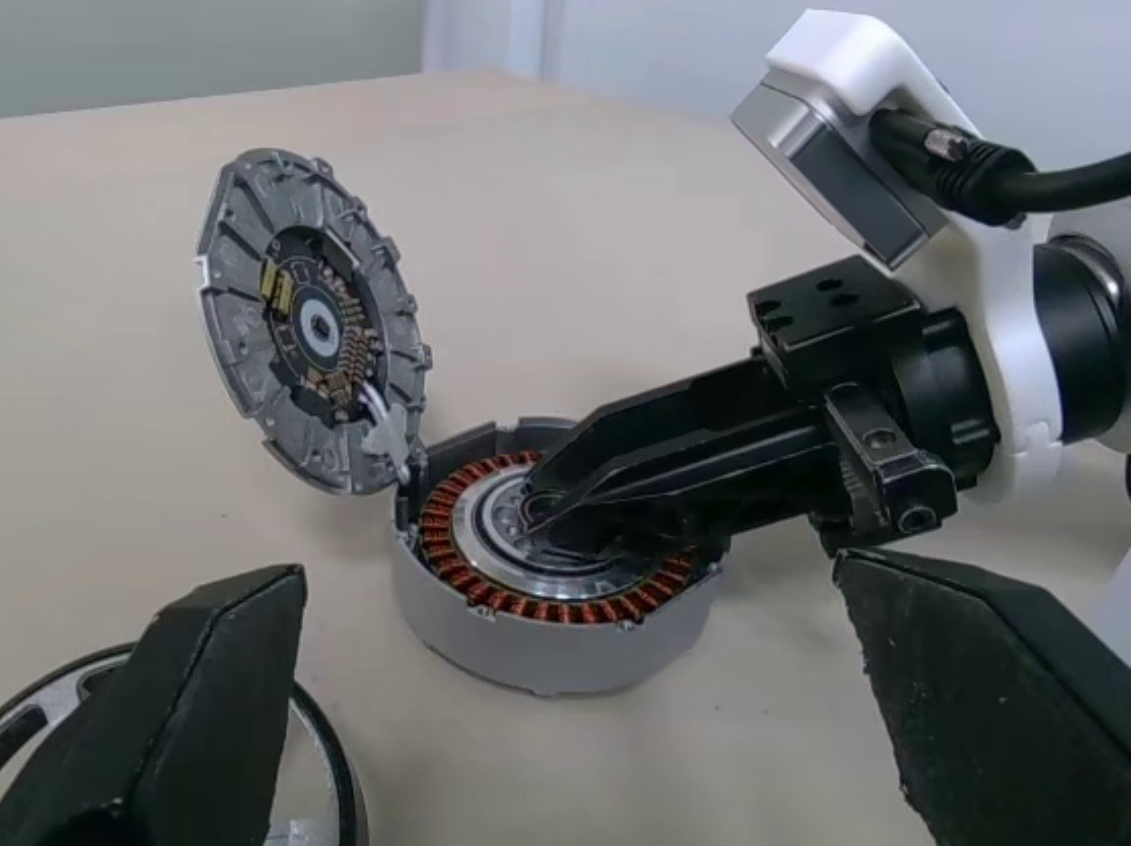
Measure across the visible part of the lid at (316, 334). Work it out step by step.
Real span ≈ 8.4 cm
Opposite edges: (252, 150), (371, 491)
Span in the image = √((371 - 252)² + (491 - 150)²) = 361 px
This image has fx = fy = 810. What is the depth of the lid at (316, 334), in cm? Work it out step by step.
Depth = focal length × real span / span in the image = 810 × 8.4 / 361 = 18.8 cm
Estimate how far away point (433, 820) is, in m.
0.162
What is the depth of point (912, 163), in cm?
13.2
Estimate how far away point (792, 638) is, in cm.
21.1
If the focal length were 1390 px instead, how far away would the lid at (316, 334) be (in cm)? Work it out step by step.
Depth = focal length × real span / span in the image = 1390 × 8.4 / 361 = 32.3 cm
